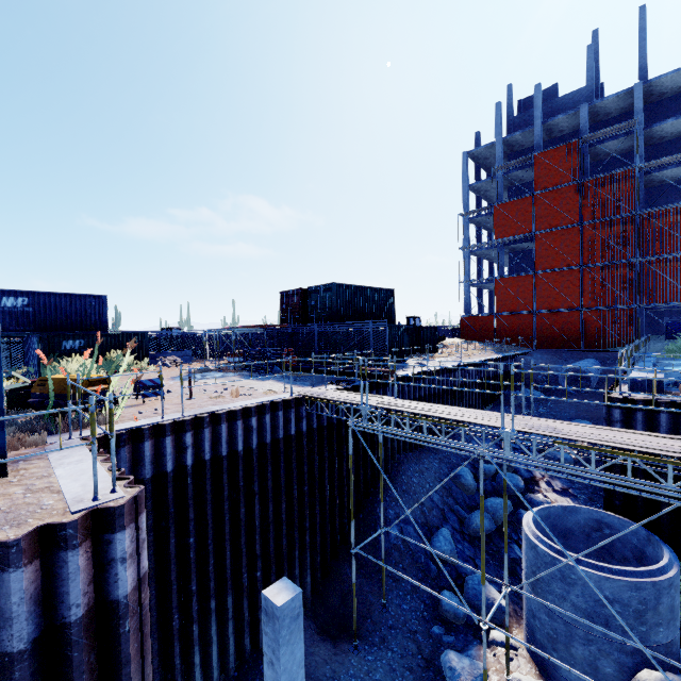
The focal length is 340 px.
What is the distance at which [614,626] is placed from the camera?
26.0 ft

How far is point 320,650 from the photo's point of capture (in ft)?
35.1

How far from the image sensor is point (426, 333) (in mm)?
28516

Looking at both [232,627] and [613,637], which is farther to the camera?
[232,627]

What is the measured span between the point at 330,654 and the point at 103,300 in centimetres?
2367

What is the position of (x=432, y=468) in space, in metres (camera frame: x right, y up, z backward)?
(4.52, -6.30, -16.73)

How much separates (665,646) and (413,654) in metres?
6.28

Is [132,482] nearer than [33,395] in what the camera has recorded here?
Yes

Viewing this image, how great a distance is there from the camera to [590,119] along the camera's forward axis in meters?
35.3

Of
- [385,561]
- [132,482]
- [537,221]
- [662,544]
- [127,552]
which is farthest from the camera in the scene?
[537,221]

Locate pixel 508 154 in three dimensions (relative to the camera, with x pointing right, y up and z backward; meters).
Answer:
(20.55, 22.77, -41.75)

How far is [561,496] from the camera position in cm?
1653

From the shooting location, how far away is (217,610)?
9789mm

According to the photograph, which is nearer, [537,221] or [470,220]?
[537,221]

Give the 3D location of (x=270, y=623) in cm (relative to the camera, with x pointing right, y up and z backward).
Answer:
(-142, -577, -695)

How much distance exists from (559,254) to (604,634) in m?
33.3

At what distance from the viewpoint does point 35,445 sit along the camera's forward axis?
700cm

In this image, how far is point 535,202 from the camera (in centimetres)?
3459

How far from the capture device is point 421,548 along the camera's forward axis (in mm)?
13492

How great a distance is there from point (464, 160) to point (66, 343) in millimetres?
43950

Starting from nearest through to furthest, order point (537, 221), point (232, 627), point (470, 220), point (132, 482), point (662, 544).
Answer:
point (132, 482) < point (662, 544) < point (232, 627) < point (537, 221) < point (470, 220)

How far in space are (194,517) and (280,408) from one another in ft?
12.5

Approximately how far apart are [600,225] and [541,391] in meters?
18.4
